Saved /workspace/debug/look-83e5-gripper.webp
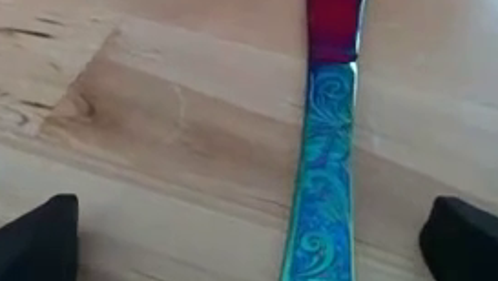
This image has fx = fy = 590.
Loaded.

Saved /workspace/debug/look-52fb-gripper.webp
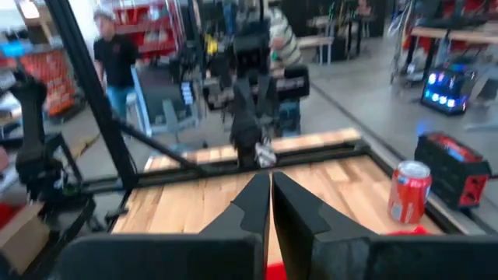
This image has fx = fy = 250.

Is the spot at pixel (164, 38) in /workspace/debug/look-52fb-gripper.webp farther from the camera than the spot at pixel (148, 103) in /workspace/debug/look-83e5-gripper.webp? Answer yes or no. yes
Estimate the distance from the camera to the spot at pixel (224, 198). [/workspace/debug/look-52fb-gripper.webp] 677 millimetres
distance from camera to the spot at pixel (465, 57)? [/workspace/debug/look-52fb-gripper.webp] 3244 millimetres
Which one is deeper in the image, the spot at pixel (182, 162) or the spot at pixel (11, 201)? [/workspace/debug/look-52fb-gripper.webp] the spot at pixel (11, 201)
